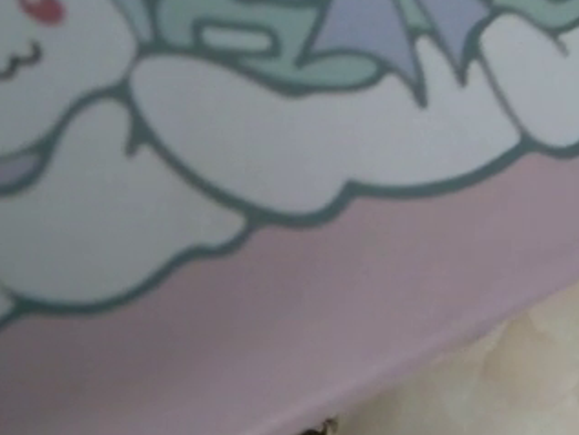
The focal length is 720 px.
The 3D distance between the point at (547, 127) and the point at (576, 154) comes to 0.3 centimeters.
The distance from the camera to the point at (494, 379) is 13.6 centimeters.
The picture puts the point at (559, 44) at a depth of 5.5 centimeters.
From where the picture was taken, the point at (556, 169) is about 5.2 centimeters away.
